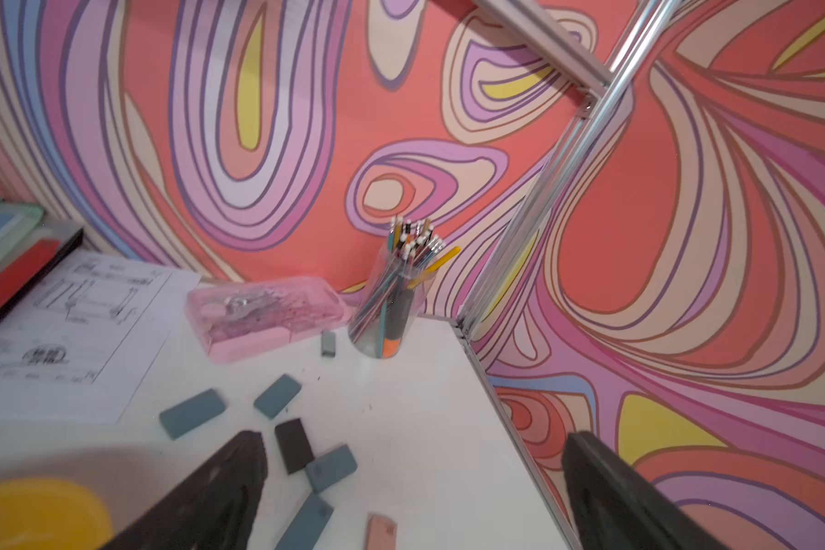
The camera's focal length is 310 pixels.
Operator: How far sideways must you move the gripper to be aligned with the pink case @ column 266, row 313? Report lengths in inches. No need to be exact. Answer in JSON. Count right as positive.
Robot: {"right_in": -8}
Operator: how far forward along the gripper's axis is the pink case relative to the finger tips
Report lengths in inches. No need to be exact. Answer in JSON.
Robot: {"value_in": 11}
